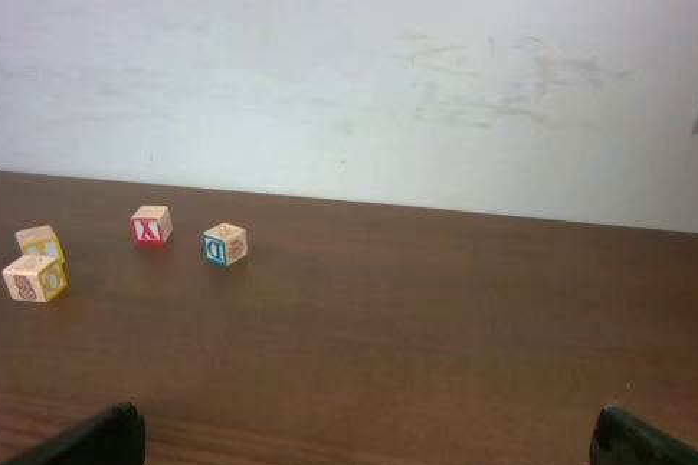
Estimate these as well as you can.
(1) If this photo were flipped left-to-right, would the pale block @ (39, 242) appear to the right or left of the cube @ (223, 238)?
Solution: right
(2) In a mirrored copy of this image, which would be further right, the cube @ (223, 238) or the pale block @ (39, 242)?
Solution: the pale block
